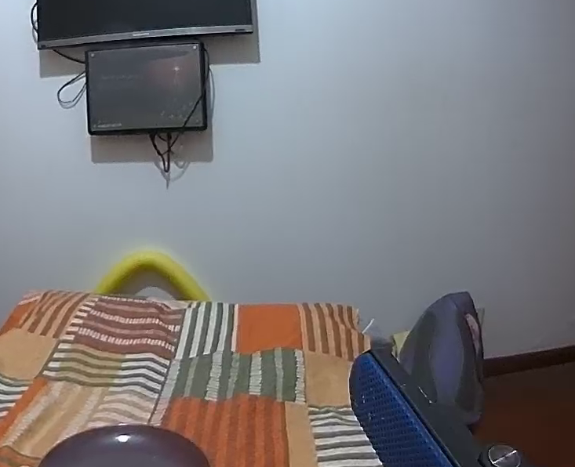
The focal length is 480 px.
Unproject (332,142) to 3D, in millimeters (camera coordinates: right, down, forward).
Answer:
(157, -301, 1615)

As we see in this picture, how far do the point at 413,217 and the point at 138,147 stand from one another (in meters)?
0.99

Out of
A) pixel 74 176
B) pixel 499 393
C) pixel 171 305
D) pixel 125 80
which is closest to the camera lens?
pixel 171 305

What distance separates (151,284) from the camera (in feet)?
5.32

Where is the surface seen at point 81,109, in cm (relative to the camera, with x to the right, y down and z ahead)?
(-68.2, -42.8, 150.2)

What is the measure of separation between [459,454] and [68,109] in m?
1.68

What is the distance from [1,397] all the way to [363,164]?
1338mm

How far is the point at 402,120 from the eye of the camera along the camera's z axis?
5.334 ft

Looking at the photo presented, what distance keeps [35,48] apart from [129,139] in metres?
0.48

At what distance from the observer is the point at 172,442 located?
0.53 metres

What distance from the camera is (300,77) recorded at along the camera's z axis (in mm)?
1562

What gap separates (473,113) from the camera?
1651mm

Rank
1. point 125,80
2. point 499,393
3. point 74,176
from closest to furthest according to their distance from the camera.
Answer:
point 125,80
point 74,176
point 499,393

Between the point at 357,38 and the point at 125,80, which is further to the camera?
the point at 357,38

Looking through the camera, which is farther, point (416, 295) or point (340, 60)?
point (416, 295)

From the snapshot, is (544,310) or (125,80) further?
(544,310)

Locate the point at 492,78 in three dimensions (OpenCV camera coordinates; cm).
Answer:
(79.5, -54.4, 163.5)

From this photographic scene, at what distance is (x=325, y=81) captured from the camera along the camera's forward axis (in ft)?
5.16

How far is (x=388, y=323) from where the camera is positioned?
1.77 metres

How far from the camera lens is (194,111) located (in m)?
1.47

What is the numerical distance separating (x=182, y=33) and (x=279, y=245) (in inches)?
30.43

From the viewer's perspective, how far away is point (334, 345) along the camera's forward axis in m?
0.82

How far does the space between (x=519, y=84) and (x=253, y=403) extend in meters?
1.59
